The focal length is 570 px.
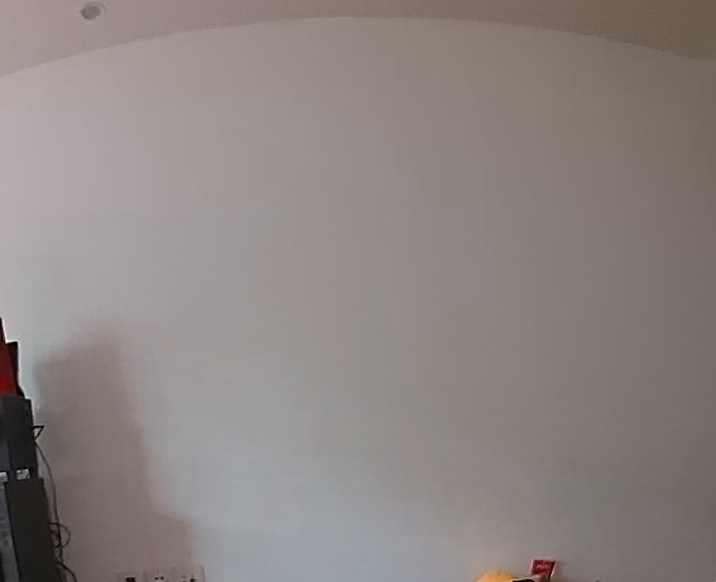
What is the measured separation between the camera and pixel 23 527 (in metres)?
1.11

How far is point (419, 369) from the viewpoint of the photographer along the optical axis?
1666 millimetres

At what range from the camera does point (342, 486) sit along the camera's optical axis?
1.53m

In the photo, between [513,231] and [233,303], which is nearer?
[233,303]

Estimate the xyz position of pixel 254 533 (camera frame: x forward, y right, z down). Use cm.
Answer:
(144.5, -27.4, 65.9)

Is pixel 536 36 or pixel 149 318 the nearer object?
pixel 149 318

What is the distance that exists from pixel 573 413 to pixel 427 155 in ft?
3.12

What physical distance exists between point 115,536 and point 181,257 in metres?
0.84

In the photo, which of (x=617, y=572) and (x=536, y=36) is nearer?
(x=617, y=572)

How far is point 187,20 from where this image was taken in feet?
5.97

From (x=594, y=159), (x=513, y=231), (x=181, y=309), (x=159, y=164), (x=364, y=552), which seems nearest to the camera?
(x=364, y=552)

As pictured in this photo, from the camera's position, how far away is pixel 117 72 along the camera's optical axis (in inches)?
71.24

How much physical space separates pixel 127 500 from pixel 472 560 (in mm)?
1022

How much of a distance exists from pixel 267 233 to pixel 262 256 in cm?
7.8

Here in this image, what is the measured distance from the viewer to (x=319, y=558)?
145.5 centimetres

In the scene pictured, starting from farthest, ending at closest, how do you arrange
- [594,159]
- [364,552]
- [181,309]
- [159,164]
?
1. [594,159]
2. [159,164]
3. [181,309]
4. [364,552]

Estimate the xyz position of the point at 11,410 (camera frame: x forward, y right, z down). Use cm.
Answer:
(121.8, -86.1, 27.2)

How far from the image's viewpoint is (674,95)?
2256 mm

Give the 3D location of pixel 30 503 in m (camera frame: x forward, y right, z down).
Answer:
(1.179, -0.811, 0.507)

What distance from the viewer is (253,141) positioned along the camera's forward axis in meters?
1.80

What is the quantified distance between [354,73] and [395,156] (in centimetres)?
35.7

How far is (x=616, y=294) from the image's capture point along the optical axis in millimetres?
1878

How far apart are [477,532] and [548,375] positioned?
0.54 metres
